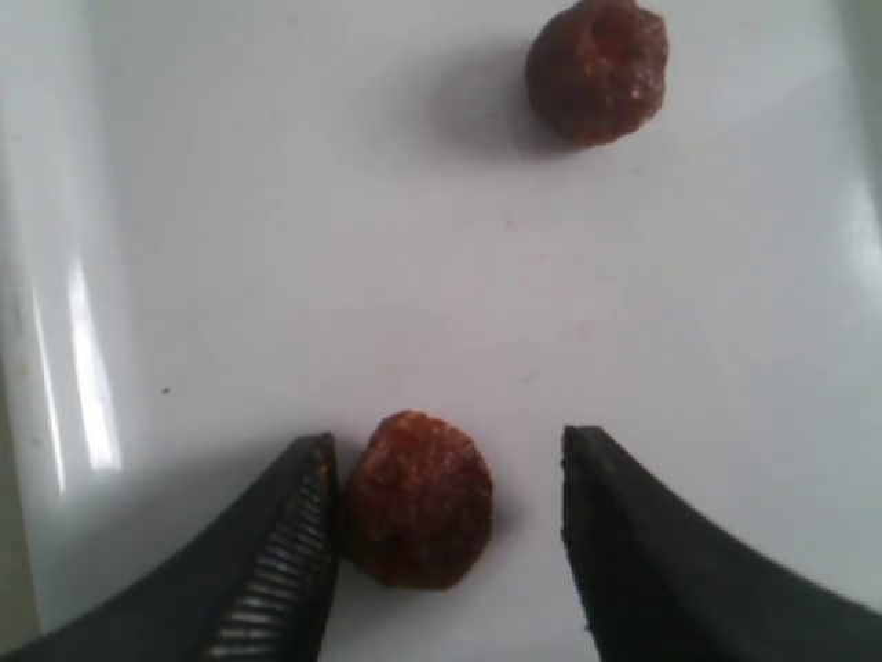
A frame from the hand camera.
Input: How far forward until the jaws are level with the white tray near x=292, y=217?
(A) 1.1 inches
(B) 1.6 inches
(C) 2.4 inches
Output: A
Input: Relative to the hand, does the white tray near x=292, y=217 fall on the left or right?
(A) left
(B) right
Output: A
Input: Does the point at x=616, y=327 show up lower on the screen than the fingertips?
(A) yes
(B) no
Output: B
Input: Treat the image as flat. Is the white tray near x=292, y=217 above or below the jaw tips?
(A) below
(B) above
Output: B
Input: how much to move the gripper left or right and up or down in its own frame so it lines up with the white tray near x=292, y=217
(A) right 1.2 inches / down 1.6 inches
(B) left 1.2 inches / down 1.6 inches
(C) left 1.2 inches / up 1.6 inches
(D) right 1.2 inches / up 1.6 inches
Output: C
